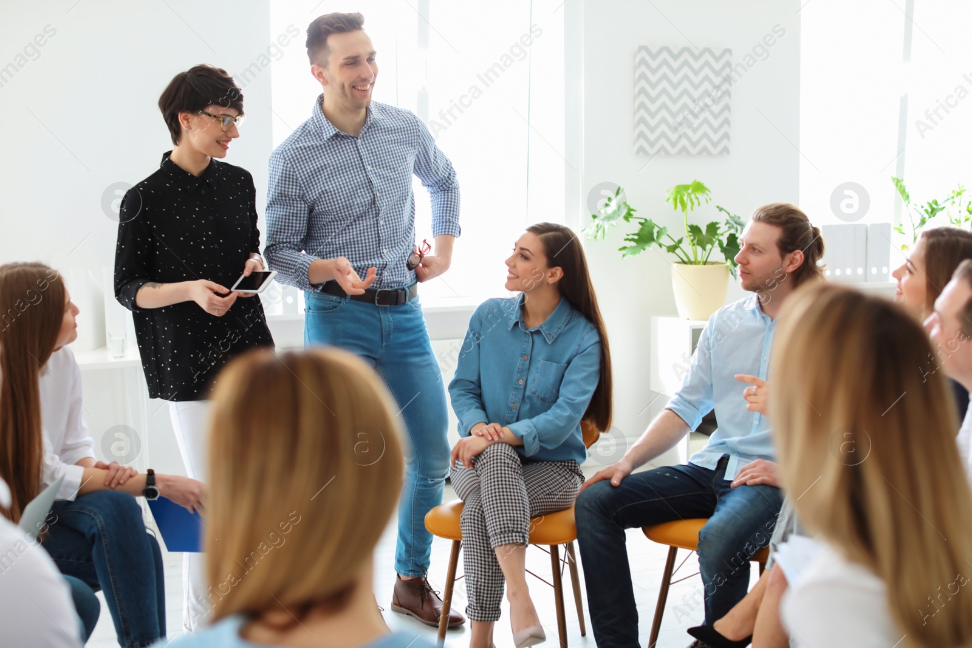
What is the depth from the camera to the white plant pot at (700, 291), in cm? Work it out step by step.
Edge pixels: (671, 276), (730, 276)
Actual size across the view ≈ 30.3 cm
Apparent size = 730 - 671 = 59 px
Focal length ≈ 790 px
Depth = focal length × actual size / apparent size = 790 × 30.3 / 59 = 405.7 cm
